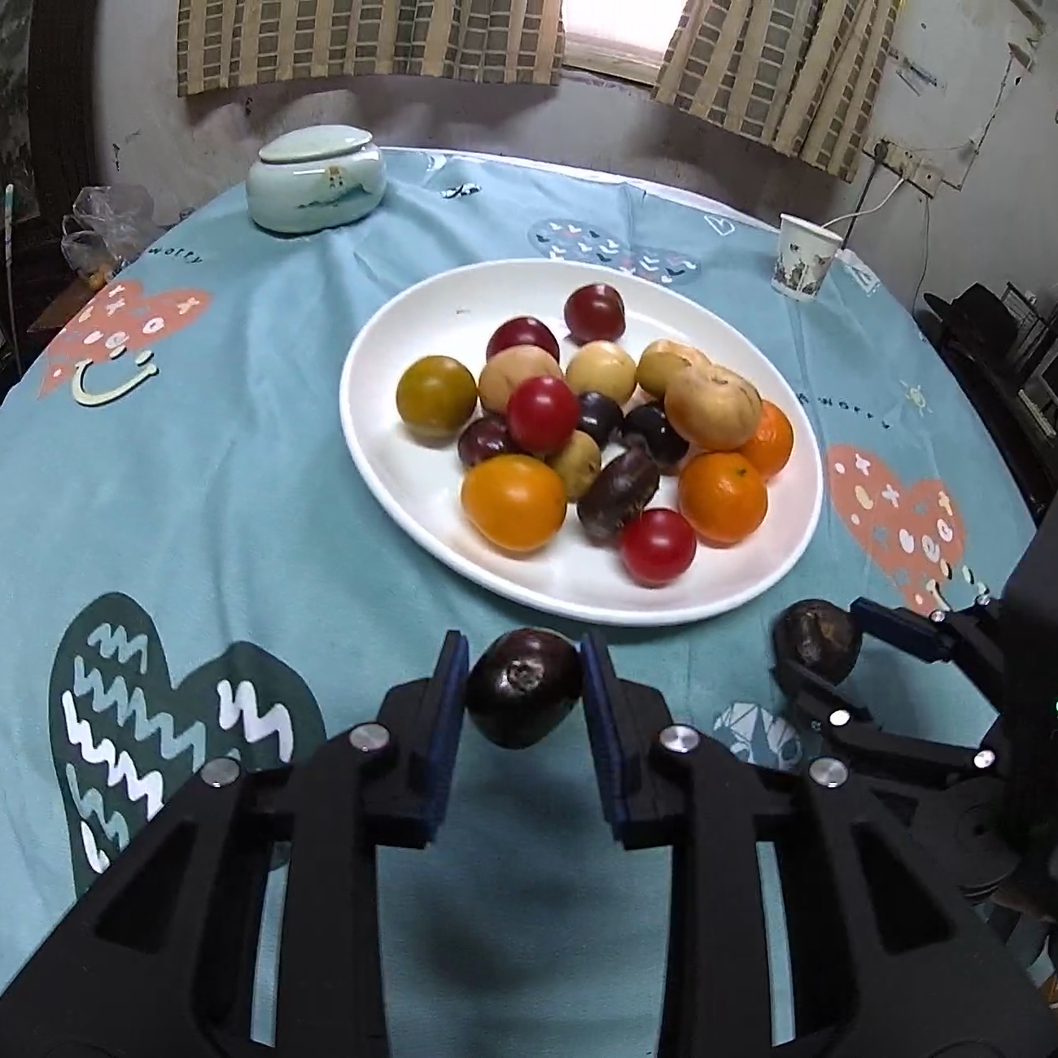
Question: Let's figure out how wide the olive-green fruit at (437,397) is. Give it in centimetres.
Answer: 3.7

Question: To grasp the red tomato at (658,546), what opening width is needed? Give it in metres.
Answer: 0.033

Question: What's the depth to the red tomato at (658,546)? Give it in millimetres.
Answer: 192

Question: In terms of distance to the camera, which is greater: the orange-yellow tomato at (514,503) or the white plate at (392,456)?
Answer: white plate

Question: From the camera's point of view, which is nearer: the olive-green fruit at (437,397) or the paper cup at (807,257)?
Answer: olive-green fruit

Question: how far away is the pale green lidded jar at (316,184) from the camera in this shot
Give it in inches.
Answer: 12.9

